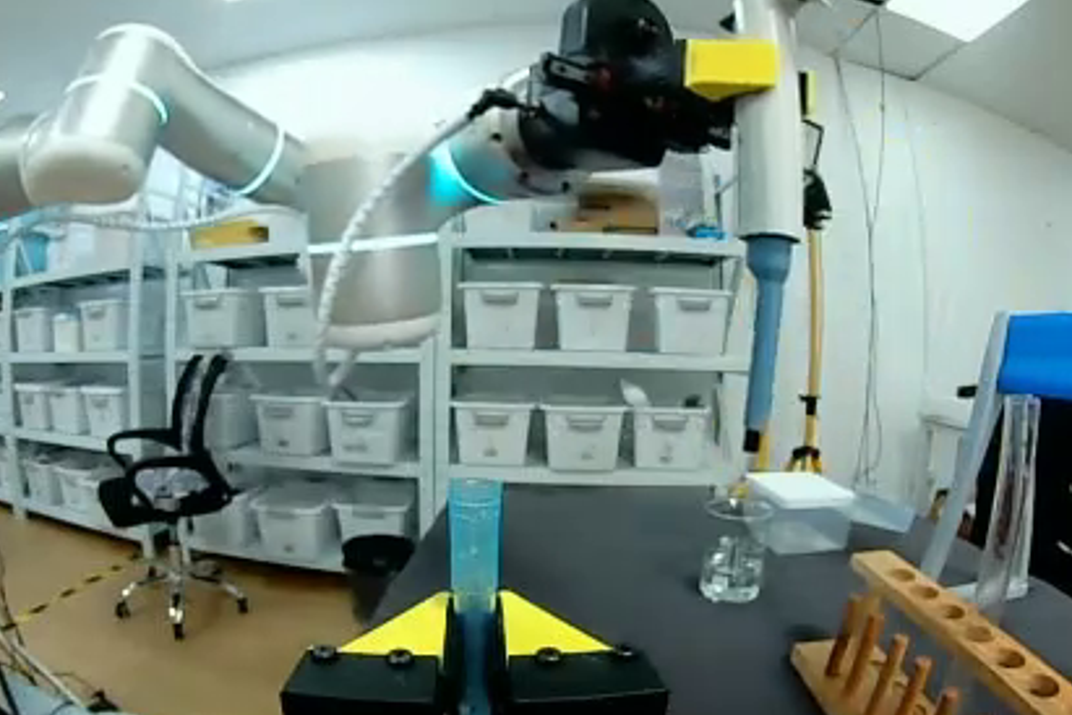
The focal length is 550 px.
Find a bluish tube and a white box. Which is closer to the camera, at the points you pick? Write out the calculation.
Bluish tube: pixel (765, 251), depth ≈ 19.2 cm
White box: pixel (590, 309), depth ≈ 186.7 cm
Depths: 19.2 < 186.7
Answer: bluish tube
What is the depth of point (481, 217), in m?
1.908
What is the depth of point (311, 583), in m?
2.120
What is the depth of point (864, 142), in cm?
210.6
